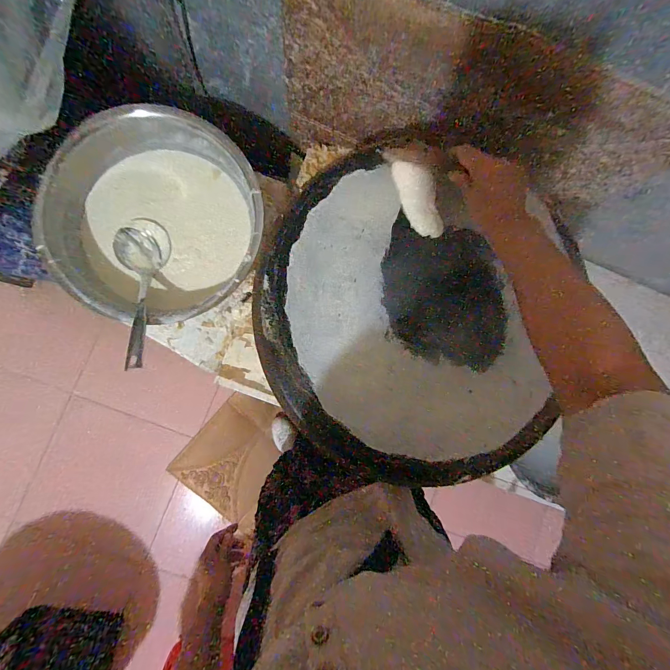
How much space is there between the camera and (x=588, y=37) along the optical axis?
1.305 ft

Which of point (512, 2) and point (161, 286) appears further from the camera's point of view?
point (161, 286)

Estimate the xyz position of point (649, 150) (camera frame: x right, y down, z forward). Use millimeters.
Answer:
(482, -283, 502)

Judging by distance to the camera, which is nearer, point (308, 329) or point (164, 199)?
point (308, 329)

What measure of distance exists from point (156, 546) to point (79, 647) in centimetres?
31.2

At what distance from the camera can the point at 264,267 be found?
1.570ft

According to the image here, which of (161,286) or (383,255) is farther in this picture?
(161,286)

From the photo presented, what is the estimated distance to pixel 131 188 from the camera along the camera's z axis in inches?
25.93

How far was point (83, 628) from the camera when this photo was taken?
3.400 ft

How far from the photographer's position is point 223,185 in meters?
0.695

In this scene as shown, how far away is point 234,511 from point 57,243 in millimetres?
990

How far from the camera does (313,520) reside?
0.588 m

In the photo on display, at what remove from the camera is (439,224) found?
1.624ft

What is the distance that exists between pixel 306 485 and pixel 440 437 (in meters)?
0.277

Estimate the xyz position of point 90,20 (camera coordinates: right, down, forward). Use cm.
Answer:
(-39.4, -50.6, 52.6)

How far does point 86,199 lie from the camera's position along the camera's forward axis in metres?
0.641

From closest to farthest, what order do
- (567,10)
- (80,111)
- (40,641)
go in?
(567,10)
(80,111)
(40,641)

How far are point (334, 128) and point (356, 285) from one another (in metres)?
0.444

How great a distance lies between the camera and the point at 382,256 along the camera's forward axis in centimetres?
49.0

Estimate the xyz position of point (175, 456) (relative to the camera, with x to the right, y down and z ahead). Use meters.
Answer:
(-0.577, 0.437, 1.179)

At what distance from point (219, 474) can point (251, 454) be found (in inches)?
5.34

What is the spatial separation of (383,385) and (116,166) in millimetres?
670

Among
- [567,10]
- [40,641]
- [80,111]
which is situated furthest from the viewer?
[40,641]
